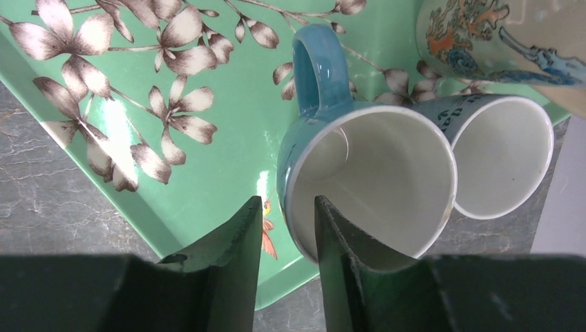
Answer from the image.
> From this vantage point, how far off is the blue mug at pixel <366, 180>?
approximately 20.1 centimeters
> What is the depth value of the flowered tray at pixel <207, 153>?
approximately 21.8 centimeters
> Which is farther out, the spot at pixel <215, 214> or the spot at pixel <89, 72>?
the spot at pixel <215, 214>
